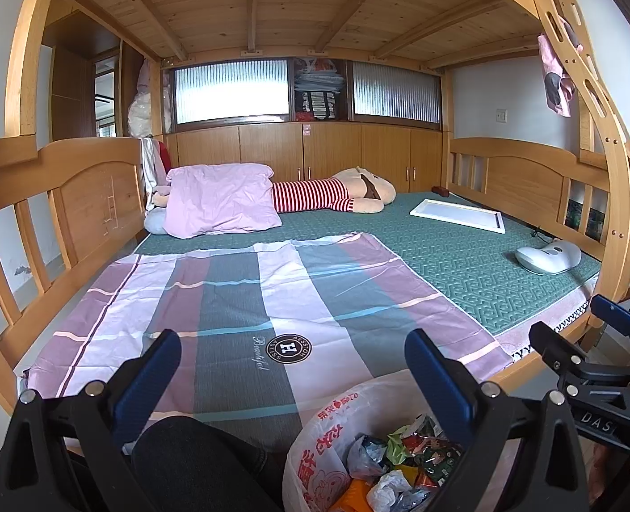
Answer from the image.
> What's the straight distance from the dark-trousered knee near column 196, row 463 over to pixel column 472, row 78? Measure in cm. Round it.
Roughly 215 cm in a straight line.
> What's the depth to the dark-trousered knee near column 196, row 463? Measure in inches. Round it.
It's 7 in away.
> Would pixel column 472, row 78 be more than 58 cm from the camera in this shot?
Yes
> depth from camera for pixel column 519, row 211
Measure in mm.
The camera is 1209 mm from pixel column 519, row 211.
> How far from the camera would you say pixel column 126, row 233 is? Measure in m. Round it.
It's about 0.91 m away.
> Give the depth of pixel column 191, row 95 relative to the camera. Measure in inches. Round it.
It's about 53 in away.
